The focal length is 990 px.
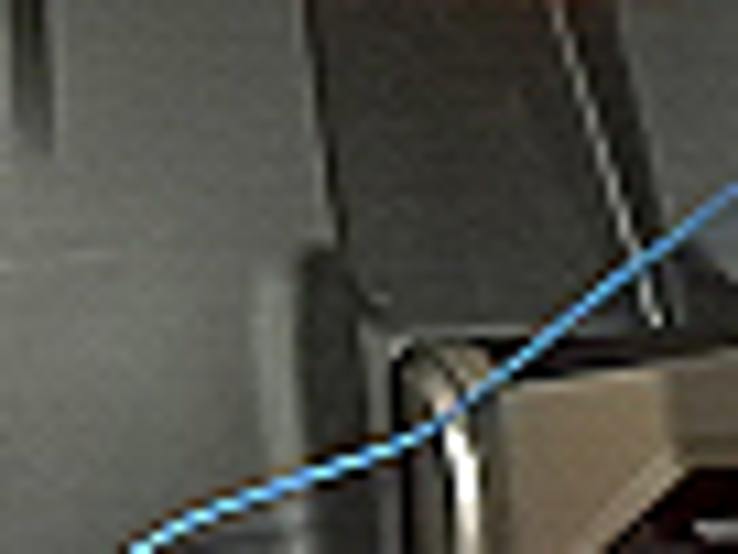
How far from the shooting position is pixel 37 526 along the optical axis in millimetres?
382

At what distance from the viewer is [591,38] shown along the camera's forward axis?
22.95 inches

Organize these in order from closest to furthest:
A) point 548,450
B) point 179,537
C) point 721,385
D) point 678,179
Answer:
point 721,385, point 548,450, point 179,537, point 678,179

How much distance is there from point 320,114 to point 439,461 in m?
0.19

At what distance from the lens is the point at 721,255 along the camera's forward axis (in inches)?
21.05

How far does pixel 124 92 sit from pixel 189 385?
0.453ft

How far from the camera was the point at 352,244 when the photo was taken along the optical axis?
0.49 m

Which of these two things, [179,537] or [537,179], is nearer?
[179,537]

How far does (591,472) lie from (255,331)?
17.4cm

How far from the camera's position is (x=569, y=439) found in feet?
1.03

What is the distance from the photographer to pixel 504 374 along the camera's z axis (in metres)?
0.34

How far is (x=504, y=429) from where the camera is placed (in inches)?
13.38

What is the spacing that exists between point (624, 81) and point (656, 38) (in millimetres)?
38

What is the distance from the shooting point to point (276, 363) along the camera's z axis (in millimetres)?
425

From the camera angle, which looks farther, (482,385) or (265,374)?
(265,374)

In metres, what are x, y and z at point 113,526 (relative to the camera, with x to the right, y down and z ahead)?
(-0.098, 0.097, 0.387)

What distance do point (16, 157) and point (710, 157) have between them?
36.9 centimetres

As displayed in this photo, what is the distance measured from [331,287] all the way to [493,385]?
0.12 meters

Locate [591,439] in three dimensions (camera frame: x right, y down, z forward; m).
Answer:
(0.071, 0.052, 0.307)

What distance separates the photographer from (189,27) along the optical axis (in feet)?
1.54

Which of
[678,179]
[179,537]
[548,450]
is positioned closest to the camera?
[548,450]

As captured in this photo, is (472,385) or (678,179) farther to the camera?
(678,179)

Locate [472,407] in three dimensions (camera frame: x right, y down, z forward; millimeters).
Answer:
(38, 47, 354)
